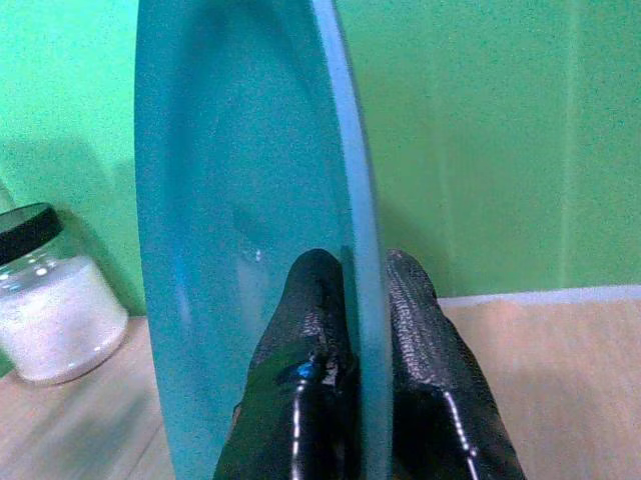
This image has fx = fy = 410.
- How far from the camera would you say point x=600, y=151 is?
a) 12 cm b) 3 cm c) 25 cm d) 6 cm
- c
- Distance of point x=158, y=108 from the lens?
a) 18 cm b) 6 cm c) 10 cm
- a
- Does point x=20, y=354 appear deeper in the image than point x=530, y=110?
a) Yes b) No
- a
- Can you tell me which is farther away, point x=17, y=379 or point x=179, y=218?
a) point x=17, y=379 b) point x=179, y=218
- a
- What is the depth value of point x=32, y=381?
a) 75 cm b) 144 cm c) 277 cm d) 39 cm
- d
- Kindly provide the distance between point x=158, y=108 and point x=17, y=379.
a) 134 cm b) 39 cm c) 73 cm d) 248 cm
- b
